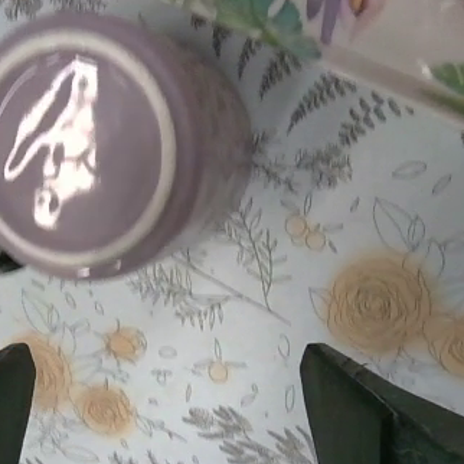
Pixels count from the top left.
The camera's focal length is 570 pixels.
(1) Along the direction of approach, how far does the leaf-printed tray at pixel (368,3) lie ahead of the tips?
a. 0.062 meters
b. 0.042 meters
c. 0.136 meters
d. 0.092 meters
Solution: c
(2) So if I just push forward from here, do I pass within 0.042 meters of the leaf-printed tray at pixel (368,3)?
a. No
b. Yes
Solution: a
